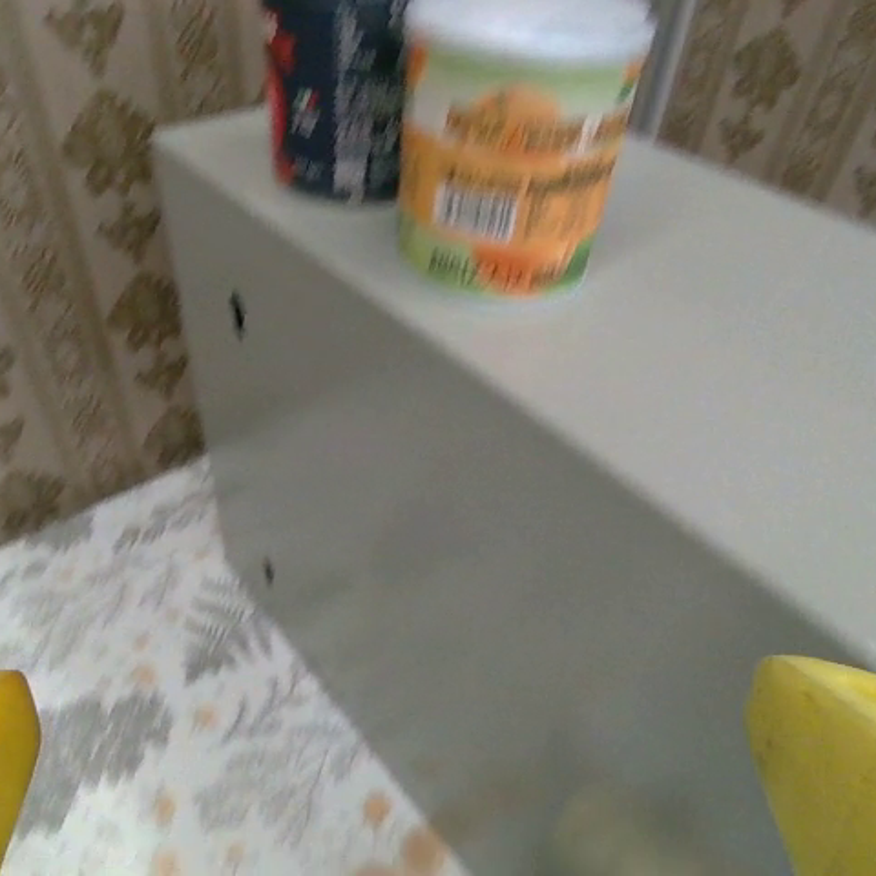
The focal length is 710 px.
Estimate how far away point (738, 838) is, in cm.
21.3
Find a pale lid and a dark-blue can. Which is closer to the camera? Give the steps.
Pale lid: at (550, 31), depth ≈ 19.6 cm
Dark-blue can: at (336, 73), depth ≈ 26.2 cm
Depths: 19.6 < 26.2
Closer to the camera: pale lid
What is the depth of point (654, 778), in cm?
23.5
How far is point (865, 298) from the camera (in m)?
0.27
